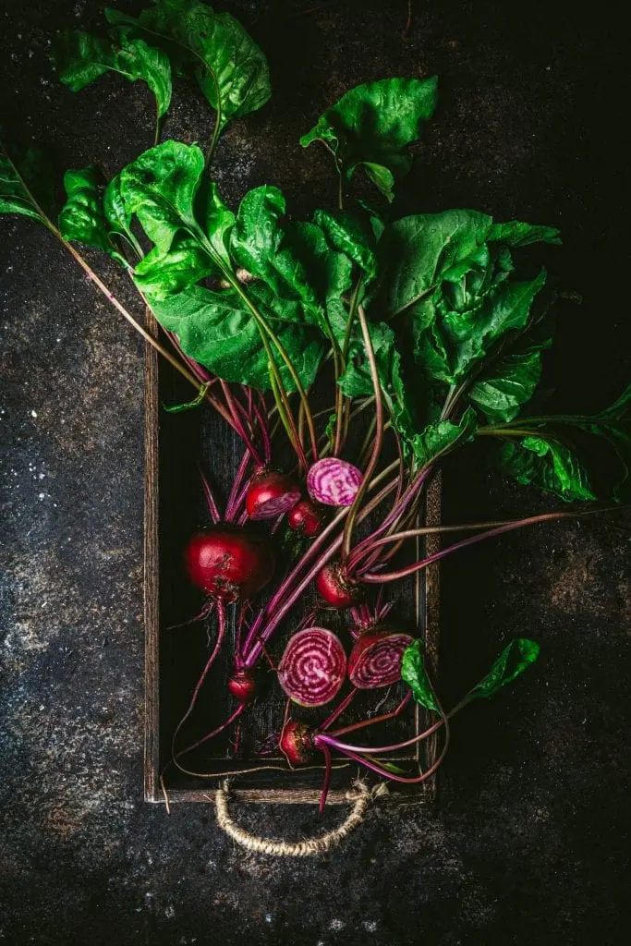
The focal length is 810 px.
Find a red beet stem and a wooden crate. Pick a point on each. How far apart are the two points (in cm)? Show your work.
Red beet stem: at (376, 442), depth ≈ 61.6 cm
Wooden crate: at (190, 639), depth ≈ 68.1 cm
Offset in the image plane ≈ 22.3 cm
Depth offset = 68.1 - 61.6 = 6.5 cm
Straight-line distance = √(offset in the image plane² + depth offset²) = √(22.3² + 6.5²) = 23.2 cm
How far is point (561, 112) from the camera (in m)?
0.714
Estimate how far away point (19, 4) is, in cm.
70.2
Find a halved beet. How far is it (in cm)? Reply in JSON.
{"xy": [312, 667], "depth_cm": 66.3}
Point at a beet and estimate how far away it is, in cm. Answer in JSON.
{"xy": [229, 562], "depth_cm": 63.7}
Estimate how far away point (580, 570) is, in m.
0.736
